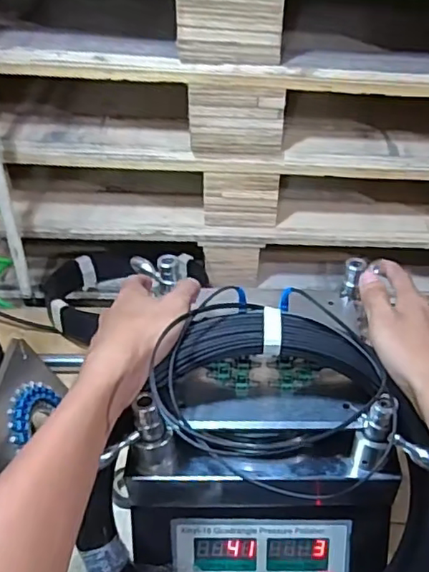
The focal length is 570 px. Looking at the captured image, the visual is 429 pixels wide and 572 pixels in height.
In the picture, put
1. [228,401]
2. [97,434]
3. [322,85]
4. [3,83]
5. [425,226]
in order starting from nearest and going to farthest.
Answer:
[97,434], [228,401], [322,85], [425,226], [3,83]

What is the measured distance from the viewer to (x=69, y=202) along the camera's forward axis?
1073 millimetres

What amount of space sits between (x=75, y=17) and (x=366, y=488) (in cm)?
88.7

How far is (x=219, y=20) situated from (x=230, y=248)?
346mm

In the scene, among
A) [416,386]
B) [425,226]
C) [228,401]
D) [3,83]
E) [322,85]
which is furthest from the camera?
[3,83]

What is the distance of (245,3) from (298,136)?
22.8 cm

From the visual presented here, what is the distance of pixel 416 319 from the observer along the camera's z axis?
0.419 meters

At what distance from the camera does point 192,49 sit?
85.9cm

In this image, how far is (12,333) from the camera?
0.909 meters

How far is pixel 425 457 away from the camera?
39.3 cm

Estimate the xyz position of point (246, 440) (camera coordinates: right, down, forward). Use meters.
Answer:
(0.026, 0.122, 0.429)

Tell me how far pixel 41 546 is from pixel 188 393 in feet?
0.636

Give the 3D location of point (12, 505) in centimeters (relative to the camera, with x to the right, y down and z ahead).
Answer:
(-10.2, 11.3, 28.5)

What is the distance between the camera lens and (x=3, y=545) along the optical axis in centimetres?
26.6

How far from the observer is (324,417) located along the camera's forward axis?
16.56 inches

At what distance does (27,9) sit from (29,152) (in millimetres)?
251

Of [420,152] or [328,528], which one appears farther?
[420,152]

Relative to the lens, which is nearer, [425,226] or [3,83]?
[425,226]

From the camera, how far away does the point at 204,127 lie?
0.914 m

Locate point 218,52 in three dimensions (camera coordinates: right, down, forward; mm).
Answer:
(11, -301, 858)

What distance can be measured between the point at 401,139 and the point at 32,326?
0.667 meters

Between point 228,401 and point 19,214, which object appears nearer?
point 228,401

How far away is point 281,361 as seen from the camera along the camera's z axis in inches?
18.42
